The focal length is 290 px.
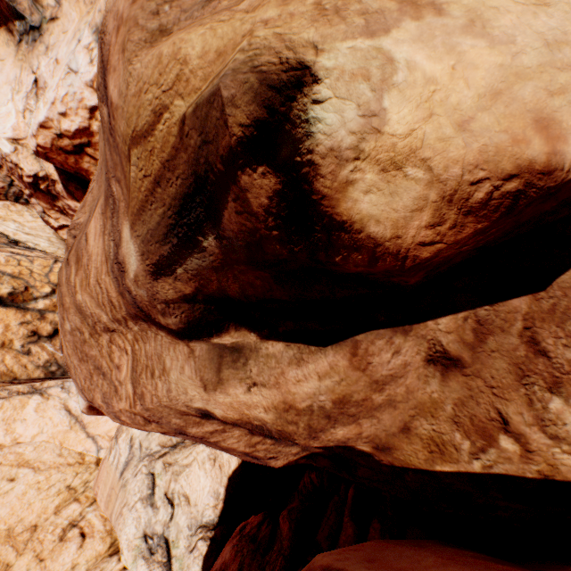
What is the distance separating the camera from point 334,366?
404 centimetres

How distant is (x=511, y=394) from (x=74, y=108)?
27689 millimetres

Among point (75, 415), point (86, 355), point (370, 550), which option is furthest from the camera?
point (75, 415)

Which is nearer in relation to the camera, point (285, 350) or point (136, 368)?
point (285, 350)

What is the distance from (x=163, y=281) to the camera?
3.94 metres

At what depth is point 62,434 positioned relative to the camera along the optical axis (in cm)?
1816

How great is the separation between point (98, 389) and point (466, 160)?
26.5 ft

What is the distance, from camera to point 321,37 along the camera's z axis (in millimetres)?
1813

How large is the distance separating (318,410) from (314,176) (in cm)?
346

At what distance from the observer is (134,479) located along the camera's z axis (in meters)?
14.2

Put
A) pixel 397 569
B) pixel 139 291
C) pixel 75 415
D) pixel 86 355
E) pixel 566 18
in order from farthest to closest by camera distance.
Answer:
pixel 75 415 > pixel 86 355 > pixel 139 291 > pixel 397 569 > pixel 566 18

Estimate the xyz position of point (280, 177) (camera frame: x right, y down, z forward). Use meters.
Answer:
(-0.03, -0.73, 1.92)

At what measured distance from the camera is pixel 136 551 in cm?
1231

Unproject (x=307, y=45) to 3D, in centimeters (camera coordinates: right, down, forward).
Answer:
(14, -152, 181)

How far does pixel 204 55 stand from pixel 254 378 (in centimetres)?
410

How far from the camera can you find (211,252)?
3.09m

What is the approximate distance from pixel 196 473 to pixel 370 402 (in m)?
14.6

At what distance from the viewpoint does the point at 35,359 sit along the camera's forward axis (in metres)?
21.9

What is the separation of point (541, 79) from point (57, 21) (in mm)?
35895

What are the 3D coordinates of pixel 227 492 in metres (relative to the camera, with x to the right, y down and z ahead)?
(-3.11, 11.22, 15.45)

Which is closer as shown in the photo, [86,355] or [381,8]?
[381,8]

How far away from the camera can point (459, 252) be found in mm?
2043

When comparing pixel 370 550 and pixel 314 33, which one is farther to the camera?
pixel 370 550
